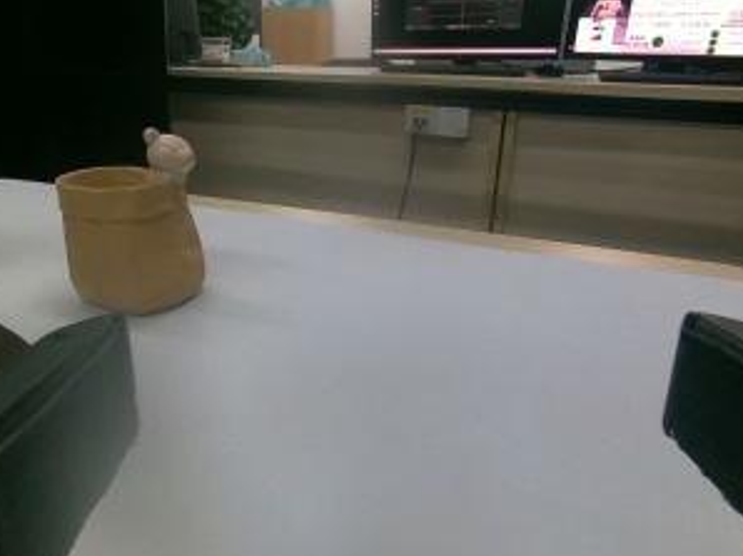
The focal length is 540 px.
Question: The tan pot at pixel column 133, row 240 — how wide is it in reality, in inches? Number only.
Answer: 3.0

